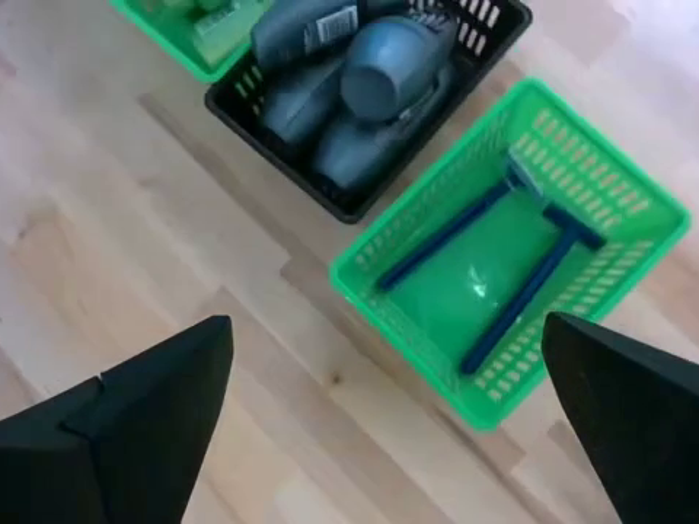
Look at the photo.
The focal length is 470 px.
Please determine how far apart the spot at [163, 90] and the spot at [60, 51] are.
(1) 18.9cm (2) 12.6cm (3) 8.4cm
(3) 8.4cm
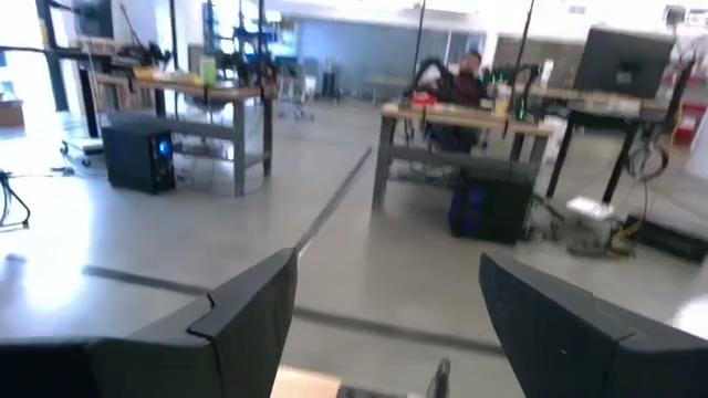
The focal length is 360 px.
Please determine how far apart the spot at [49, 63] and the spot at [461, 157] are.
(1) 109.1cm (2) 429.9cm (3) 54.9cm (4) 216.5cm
(2) 429.9cm
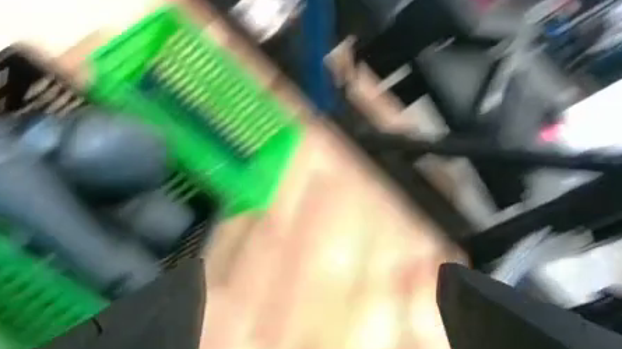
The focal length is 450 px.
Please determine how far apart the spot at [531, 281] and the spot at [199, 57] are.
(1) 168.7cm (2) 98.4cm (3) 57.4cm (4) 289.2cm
(3) 57.4cm
